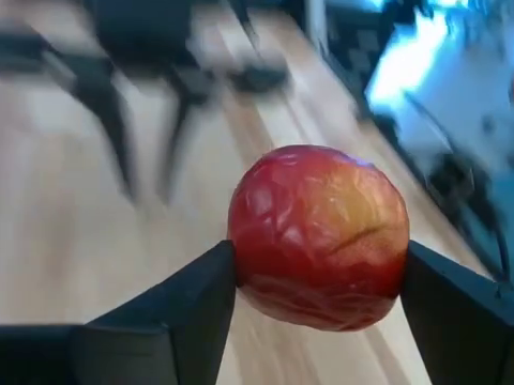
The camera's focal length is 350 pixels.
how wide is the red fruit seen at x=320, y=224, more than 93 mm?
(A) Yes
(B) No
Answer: B
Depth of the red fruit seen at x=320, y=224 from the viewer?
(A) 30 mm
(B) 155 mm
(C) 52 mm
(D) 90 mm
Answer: D
